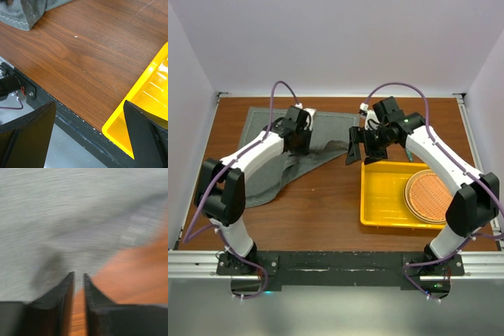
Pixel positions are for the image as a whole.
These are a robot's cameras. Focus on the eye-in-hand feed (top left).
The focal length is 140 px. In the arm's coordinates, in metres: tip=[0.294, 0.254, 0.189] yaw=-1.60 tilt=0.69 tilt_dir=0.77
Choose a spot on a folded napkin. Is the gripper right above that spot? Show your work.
Folded napkin: at (18, 14)
Where the gripper would land: (133, 65)
Offset right in the picture ≈ -0.341 m
Offset up in the picture ≈ 0.109 m
Picture right, in the arm's axes = (cos(yaw), sin(yaw)) = (cos(-1.60), sin(-1.60)) = (-0.029, -1.000)
Picture up, in the arm's axes = (-sin(yaw), cos(yaw)) = (1.000, -0.029)
Move = offset right × picture right + offset up × picture up = -0.341 × (-0.029, -1.000) + 0.109 × (1.000, -0.029) = (0.119, 0.338) m
Target = tip + move = (0.294, 0.254) + (0.119, 0.338) = (0.413, 0.592) m
Distance to move = √(0.119² + 0.338²) = 0.358 m
Lined up (within 0.02 m)? 0.358 ≥ 0.02, so no
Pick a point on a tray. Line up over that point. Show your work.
Tray: at (165, 84)
Where the gripper would land: (133, 65)
Offset right in the picture ≈ 0.066 m
Offset up in the picture ≈ -0.027 m
Picture right, in the arm's axes = (cos(yaw), sin(yaw)) = (cos(-1.60), sin(-1.60)) = (-0.029, -1.000)
Picture up, in the arm's axes = (-sin(yaw), cos(yaw)) = (1.000, -0.029)
Move = offset right × picture right + offset up × picture up = 0.066 × (-0.029, -1.000) + (-0.027) × (1.000, -0.029) = (-0.029, -0.065) m
Target = tip + move = (0.294, 0.254) + (-0.029, -0.065) = (0.265, 0.189) m
Distance to move = √((-0.029)² + (-0.065)²) = 0.071 m
Lined up before the move (within 0.02 m)? 0.071 ≥ 0.02, so no
